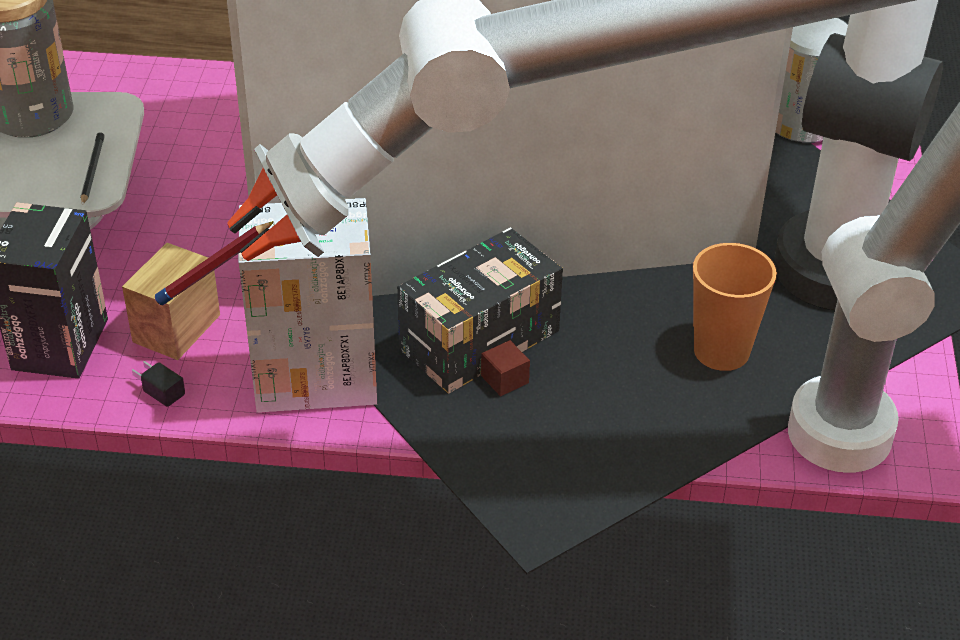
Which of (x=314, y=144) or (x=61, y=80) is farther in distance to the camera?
(x=61, y=80)

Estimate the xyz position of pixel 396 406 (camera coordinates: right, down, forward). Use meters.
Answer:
(-0.069, 0.072, 1.343)

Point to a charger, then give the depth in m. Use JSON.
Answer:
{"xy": [161, 383], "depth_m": 1.332}

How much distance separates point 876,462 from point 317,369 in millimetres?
455

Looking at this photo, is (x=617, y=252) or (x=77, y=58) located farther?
(x=77, y=58)

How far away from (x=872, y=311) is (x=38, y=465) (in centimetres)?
164.8

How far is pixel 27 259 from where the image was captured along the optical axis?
50.67 inches

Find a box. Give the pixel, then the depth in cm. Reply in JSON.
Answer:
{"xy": [311, 317], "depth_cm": 126.8}

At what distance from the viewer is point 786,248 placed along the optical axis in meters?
1.442

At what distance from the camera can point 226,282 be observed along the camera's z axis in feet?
4.779

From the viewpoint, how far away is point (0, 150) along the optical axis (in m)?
1.483

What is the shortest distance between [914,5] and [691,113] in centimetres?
20.3

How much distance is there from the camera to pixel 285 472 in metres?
2.486

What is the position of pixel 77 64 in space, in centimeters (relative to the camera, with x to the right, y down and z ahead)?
(-42.6, -27.0, 170.6)

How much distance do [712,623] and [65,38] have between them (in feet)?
4.639

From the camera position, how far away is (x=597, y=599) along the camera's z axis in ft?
7.598

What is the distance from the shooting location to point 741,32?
103.3 centimetres

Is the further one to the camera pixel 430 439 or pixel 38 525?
pixel 38 525

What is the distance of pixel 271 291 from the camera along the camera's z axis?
1.245 metres
